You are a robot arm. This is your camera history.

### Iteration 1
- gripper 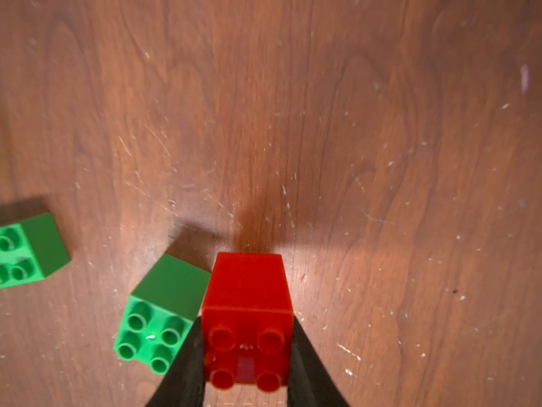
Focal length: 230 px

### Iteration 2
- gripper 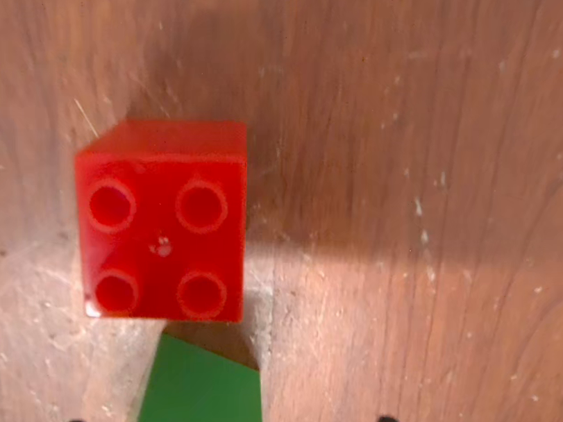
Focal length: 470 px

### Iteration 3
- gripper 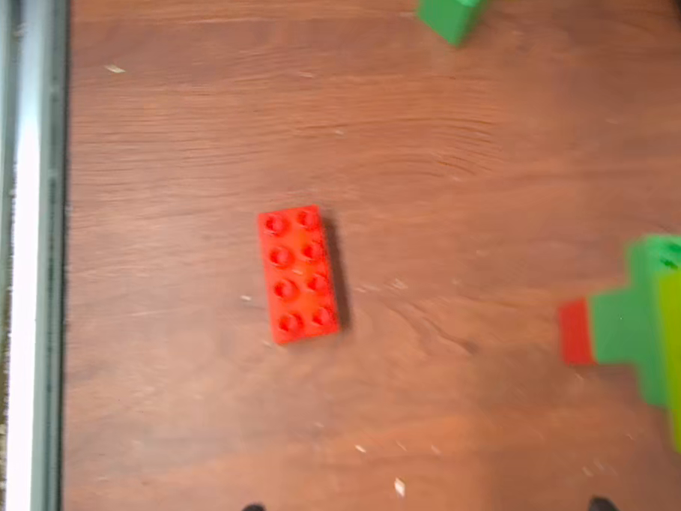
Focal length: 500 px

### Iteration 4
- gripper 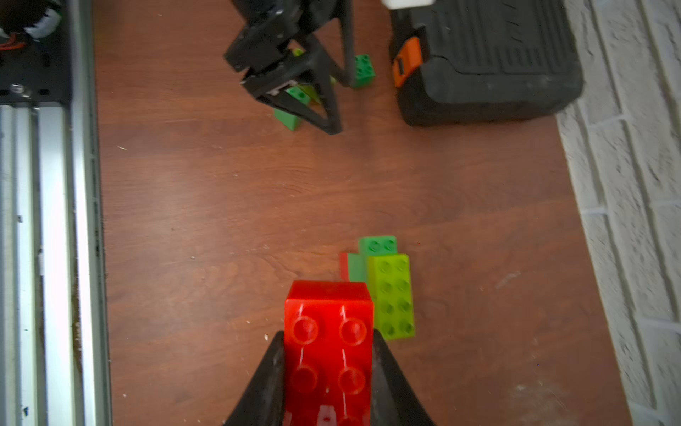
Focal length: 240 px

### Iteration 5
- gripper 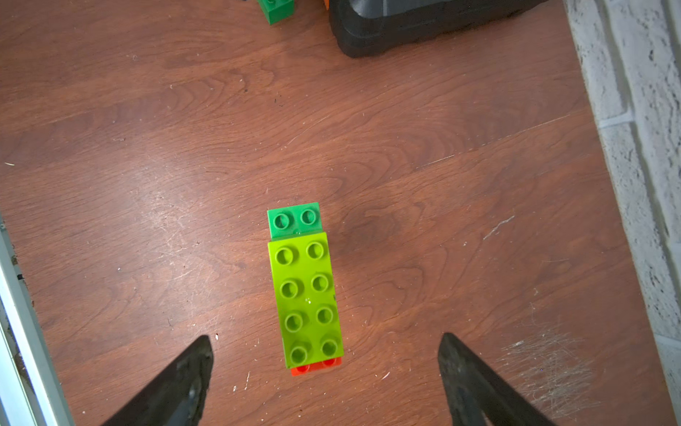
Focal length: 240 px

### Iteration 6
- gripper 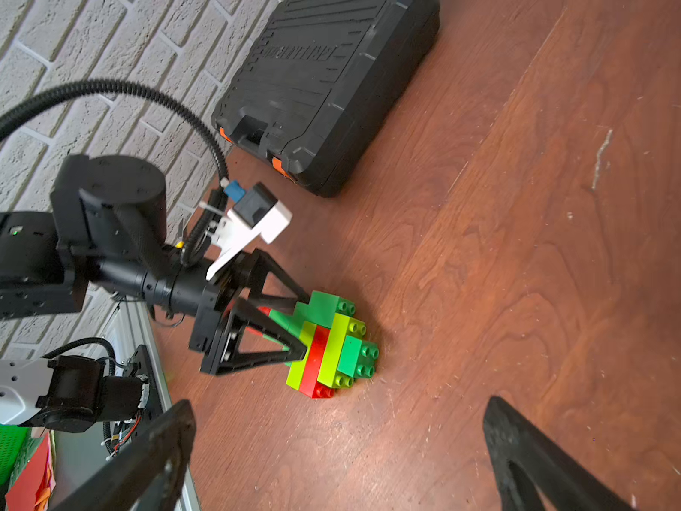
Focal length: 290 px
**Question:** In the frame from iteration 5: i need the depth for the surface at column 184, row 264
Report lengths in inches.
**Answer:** 10.1 inches

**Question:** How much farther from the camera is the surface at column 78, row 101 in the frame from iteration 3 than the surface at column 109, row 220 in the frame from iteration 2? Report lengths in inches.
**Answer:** 8.5 inches

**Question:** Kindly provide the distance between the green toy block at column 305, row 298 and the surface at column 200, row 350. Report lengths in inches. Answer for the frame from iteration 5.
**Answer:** 2.1 inches

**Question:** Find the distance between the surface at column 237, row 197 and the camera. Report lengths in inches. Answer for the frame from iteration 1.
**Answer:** 5.0 inches

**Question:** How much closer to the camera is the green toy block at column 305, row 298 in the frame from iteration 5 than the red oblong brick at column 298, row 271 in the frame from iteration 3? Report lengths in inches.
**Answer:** 5.2 inches

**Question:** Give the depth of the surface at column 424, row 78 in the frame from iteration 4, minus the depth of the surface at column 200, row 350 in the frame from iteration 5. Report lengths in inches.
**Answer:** 8.3 inches

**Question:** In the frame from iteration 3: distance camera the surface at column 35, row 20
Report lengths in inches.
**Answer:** 12.0 inches

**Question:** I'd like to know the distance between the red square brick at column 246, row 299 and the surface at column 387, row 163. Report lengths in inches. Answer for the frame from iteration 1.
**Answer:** 3.9 inches

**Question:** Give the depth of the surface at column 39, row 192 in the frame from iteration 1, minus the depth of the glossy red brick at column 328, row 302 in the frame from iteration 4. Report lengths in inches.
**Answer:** 1.3 inches

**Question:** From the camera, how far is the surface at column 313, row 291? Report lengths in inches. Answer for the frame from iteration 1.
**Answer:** 5.6 inches

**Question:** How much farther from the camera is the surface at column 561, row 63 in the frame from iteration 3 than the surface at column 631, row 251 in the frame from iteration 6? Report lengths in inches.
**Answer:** 4.0 inches

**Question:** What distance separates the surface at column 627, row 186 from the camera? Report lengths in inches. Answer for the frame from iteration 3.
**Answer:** 11.3 inches

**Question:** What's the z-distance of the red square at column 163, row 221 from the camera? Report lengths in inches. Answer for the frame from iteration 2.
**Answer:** 3.3 inches

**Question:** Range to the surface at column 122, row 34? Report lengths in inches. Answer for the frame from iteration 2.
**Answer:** 4.4 inches

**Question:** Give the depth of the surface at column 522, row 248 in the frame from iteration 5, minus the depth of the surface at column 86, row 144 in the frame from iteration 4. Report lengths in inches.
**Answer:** 2.9 inches

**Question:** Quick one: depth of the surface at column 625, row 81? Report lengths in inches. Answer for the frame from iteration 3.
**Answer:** 11.8 inches

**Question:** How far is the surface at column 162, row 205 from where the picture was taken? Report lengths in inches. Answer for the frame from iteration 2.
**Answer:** 3.3 inches

